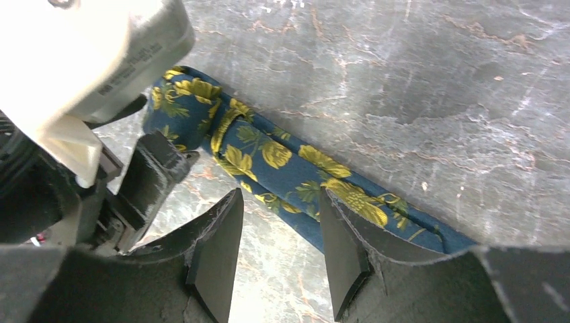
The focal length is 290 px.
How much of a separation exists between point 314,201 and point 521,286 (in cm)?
17.2

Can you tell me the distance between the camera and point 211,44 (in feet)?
0.897

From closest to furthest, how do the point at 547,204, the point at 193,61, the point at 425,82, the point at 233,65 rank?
the point at 547,204 → the point at 425,82 → the point at 233,65 → the point at 193,61

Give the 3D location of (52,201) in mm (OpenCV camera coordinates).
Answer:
(-94, 16, 117)

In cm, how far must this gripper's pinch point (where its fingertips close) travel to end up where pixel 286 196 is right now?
6.3

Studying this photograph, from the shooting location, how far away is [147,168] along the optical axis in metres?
0.118

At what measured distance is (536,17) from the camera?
0.160 meters

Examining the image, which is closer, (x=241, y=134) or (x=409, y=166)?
(x=409, y=166)

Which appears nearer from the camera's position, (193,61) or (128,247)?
(128,247)

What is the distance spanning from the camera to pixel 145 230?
156 mm

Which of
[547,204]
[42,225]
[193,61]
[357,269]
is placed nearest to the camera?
[357,269]

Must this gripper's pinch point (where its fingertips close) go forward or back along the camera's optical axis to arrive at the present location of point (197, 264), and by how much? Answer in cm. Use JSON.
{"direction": "back", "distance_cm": 8.1}

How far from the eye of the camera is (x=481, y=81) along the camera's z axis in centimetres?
17.0

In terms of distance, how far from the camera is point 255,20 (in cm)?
25.0

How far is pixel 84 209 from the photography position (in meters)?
0.116

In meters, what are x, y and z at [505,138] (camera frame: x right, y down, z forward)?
(0.127, -0.013, 0.164)

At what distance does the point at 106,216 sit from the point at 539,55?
24.7cm

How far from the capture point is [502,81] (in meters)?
0.166

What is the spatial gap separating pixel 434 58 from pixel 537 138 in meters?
0.073

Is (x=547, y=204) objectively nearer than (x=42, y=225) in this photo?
No

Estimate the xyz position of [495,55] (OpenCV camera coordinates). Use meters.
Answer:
(0.124, -0.062, 0.168)

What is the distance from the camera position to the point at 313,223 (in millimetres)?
203

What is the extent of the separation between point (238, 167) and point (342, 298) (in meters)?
0.155

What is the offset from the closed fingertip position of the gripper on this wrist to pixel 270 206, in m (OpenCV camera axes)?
(-0.008, 0.017, 0.073)

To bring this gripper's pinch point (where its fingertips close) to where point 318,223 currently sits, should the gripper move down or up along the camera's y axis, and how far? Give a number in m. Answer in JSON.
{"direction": "down", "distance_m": 0.026}

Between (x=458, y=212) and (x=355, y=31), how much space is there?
5.48 inches

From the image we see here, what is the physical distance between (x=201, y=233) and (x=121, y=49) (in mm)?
56
